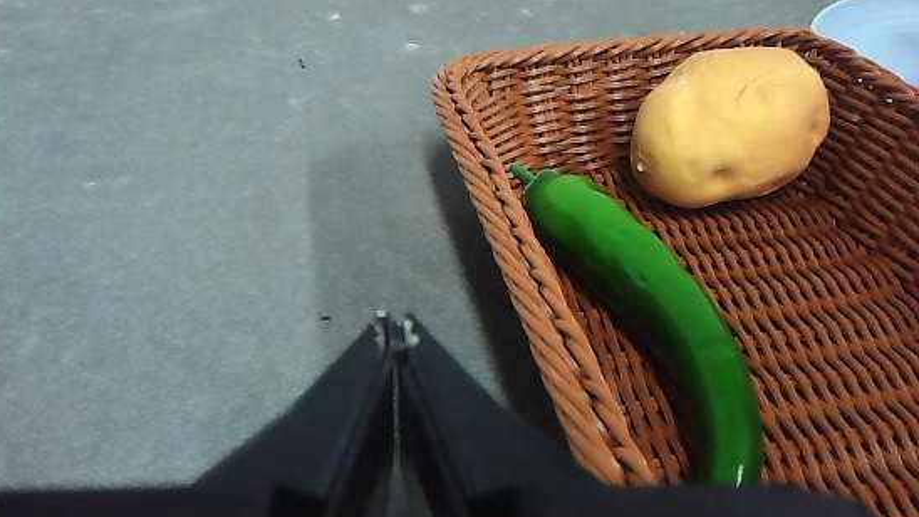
Considering only the vertical axis of the image, is the tan potato at column 735, row 125 down or up from the green pepper at column 611, row 252?
up

In camera-relative terms, what left/right, up/down and forward/back movement carries the brown wicker basket at column 809, row 267 to the position of the green pepper at column 611, row 252?
8.6 centimeters left / 0.8 centimeters up / 3.0 centimeters back

For grasp planning: is the width of the tan potato at column 735, row 125 less than 11 centimeters?
yes

